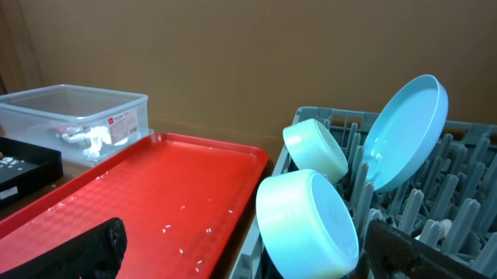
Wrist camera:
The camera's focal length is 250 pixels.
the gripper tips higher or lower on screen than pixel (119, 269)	higher
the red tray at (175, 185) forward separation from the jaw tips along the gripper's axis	12 inches
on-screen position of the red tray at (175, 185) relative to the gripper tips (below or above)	above
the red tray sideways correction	left by 5 inches
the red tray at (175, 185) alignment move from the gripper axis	left by 5 inches, then down by 7 inches
